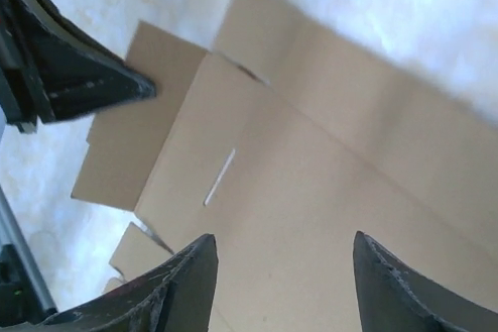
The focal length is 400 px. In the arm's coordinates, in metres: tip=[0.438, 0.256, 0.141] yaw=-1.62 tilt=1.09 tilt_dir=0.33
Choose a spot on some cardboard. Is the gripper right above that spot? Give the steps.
Cardboard: pixel (302, 143)
Spot straight below the gripper: (398, 238)
Error right in the picture: about -0.071 m
Error up in the picture: about 0.069 m
Picture right, in the arm's axes = (cos(yaw), sin(yaw)) = (cos(-1.62), sin(-1.62)) = (-0.049, -0.999)
Picture up, in the arm's axes = (-sin(yaw), cos(yaw)) = (0.999, -0.049)
Move = error right * picture right + error up * picture up = -0.071 * (-0.049, -0.999) + 0.069 * (0.999, -0.049) = (0.072, 0.068) m
Target = tip + move = (0.438, 0.256) + (0.072, 0.068) = (0.510, 0.324) m
Length of the move = sqrt(0.072^2 + 0.068^2) = 0.099 m
Lined up (within 0.02 m)? 0.099 >= 0.02, so no
